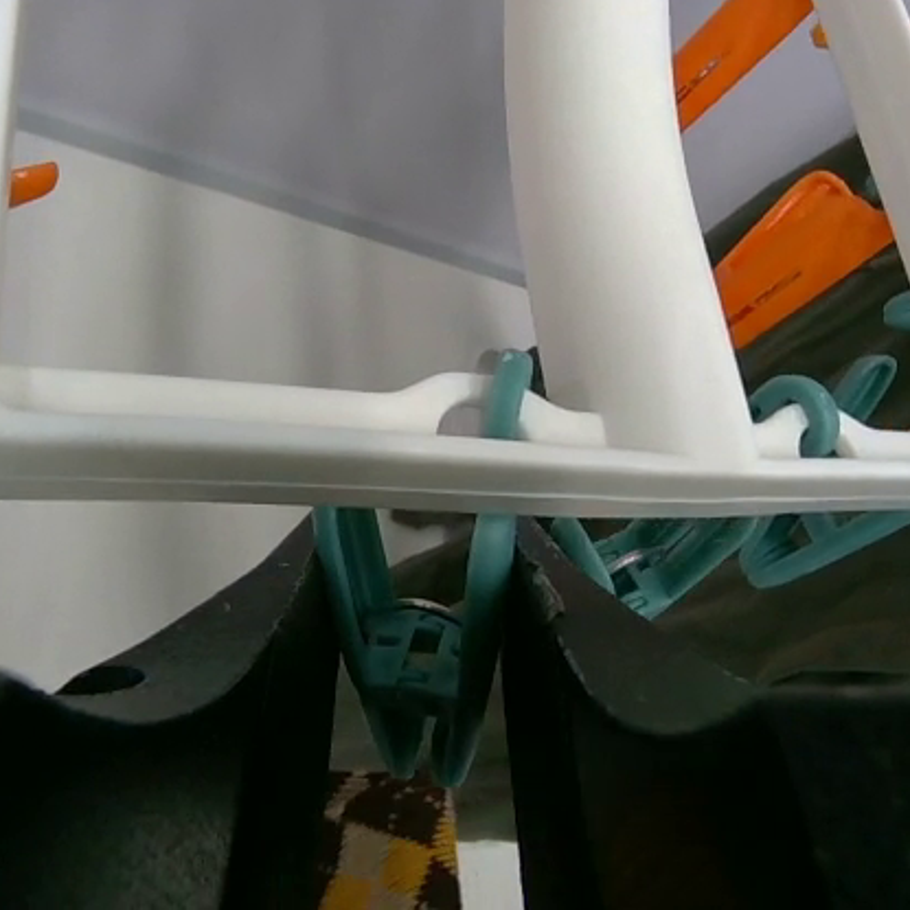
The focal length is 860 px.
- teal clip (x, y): (424, 654)
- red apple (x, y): No red apple visible
